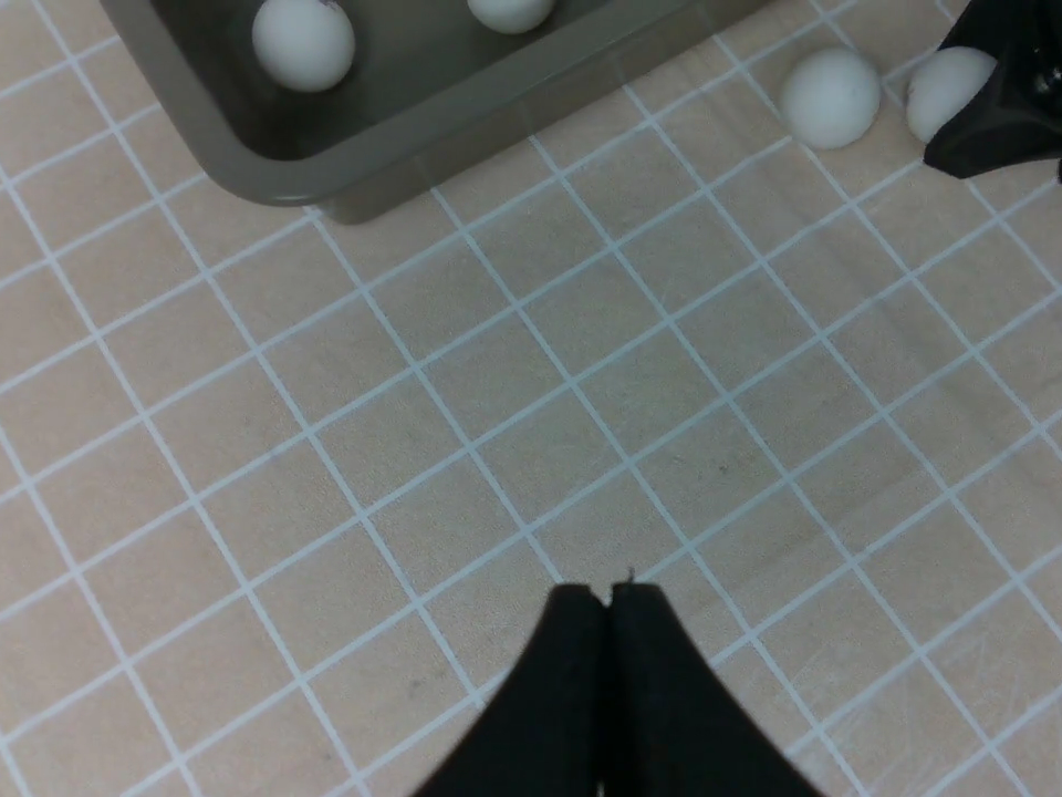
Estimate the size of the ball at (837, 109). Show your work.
Physical size ≈ 3.8 cm
Opposite edges: (810, 55), (853, 141)
Size in pixels = sqrt((853 - 810)^2 + (141 - 55)^2) = 96 px
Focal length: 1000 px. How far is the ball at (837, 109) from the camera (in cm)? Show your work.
Distance from the camera = focal length * physical size / size in pixels = 1000 * 3.8 / 96 = 39.6 cm
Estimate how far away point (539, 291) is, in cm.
40.4
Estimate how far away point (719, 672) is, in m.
0.36
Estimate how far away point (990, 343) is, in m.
0.41
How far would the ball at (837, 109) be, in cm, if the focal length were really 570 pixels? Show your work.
Distance from the camera = focal length * physical size / size in pixels = 570 * 3.8 / 96 = 22.6 cm
